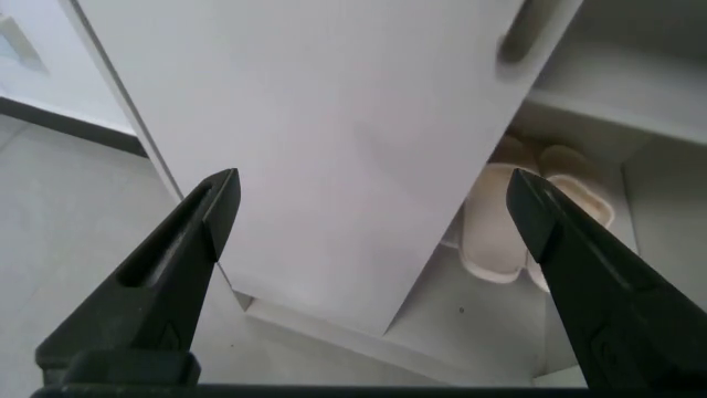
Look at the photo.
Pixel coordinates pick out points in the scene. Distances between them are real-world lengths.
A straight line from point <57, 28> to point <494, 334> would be 849 millimeters long.
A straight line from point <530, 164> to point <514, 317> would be 281 millimeters long.
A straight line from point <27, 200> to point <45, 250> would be 172 millimeters long.
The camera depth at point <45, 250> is 806 millimeters.
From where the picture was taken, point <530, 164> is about 465 millimeters away.
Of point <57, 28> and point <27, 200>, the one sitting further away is point <27, 200>.
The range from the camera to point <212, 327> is 699 millimeters.
